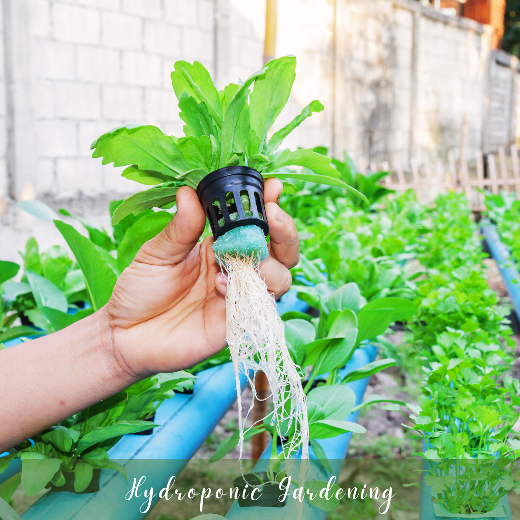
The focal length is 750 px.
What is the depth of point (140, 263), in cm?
58.6
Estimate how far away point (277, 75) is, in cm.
57.6
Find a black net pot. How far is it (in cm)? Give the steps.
Location: (233, 199)
Edges: (205, 176), (268, 227)
Size in the image = sqrt((268 - 205)^2 + (227 - 176)^2) = 81 px
Actual size ≈ 6.0 cm
Distance from the camera = focal length * actual size / size in the image = 750 * 6.0 / 81 = 55.6 cm
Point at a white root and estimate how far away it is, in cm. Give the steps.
Location: (262, 350)
Edges: (231, 256), (303, 459)
Size in the image = sqrt((303 - 231)^2 + (459 - 256)^2) = 215 px
Actual size ≈ 17.3 cm
Distance from the camera = focal length * actual size / size in the image = 750 * 17.3 / 215 = 60.3 cm
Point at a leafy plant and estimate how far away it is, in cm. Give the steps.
Location: (214, 137)
Edges: (93, 156), (322, 108)
Size in the image = sqrt((322 - 93)^2 + (156 - 108)^2) = 234 px
Actual size ≈ 18.2 cm
Distance from the camera = focal length * actual size / size in the image = 750 * 18.2 / 234 = 58.3 cm
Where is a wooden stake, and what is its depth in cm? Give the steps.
Location: (259, 414)
Edges: (257, 459), (262, 371)
Size in the image = sqrt((262 - 257)^2 + (459 - 371)^2) = 88 px
Actual size ≈ 11.0 cm
Distance from the camera = focal length * actual size / size in the image = 750 * 11.0 / 88 = 93.8 cm
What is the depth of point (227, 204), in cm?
54.9
